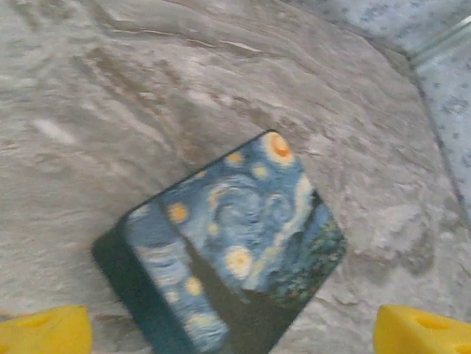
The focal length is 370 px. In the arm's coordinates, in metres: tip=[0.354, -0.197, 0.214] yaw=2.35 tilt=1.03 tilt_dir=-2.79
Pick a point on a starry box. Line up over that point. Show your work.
Starry box: at (231, 262)
Spot straight below the gripper: (64, 347)
Offset right in the image ≈ 0.082 m
Offset up in the image ≈ 0.054 m
Image right, in the arm's axes = (cos(yaw), sin(yaw)) = (cos(2.35), sin(2.35)) = (-0.703, 0.711)
Image up, in the arm's axes = (-sin(yaw), cos(yaw)) = (-0.711, -0.703)
Move = offset right * image right + offset up * image up = 0.082 * (-0.703, 0.711) + 0.054 * (-0.711, -0.703) = (-0.096, 0.020) m
New position = tip + move = (0.354, -0.197) + (-0.096, 0.020) = (0.258, -0.177) m
Length of the move = sqrt((-0.096)^2 + 0.020^2) = 0.098 m
Lined up to begin with (within 0.02 m)? 0.098 >= 0.02, so no
